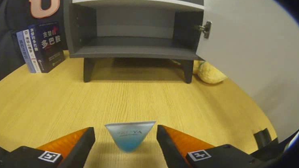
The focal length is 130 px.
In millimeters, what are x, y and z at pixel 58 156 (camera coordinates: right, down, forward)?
(-59, 58, 60)

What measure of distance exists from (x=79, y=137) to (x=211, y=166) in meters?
0.12

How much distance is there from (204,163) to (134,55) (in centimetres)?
31.3

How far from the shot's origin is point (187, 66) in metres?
0.42

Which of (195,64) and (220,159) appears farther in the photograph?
(195,64)

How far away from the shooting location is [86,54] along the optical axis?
303 mm

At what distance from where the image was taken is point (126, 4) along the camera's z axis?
33.8 centimetres

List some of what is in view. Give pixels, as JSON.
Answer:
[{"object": "blue pouch", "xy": [130, 136]}, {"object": "cabinet", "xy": [134, 16]}, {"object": "worktop", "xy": [123, 101]}]

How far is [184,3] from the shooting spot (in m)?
0.28

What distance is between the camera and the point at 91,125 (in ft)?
0.78

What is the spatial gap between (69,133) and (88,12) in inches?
17.01

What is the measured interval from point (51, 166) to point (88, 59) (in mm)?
358

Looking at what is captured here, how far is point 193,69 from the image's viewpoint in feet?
1.50

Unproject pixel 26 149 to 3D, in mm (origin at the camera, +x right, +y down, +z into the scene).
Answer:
(-87, 57, 51)

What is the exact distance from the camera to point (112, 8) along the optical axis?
0.45 m

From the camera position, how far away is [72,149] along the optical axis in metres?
0.08
